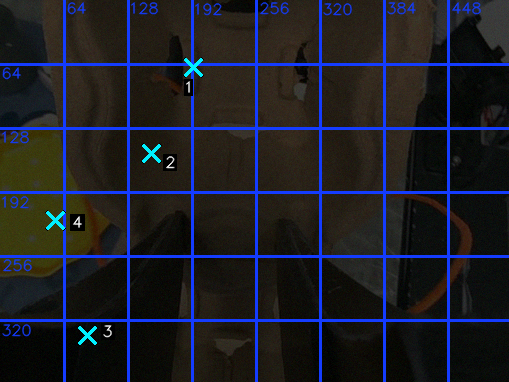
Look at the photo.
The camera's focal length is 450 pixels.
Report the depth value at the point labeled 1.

16.6 cm.

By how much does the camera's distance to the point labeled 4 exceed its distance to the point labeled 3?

48.0 cm.

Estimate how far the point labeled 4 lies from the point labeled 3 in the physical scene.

52.8 cm.

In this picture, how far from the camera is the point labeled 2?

16.0 cm.

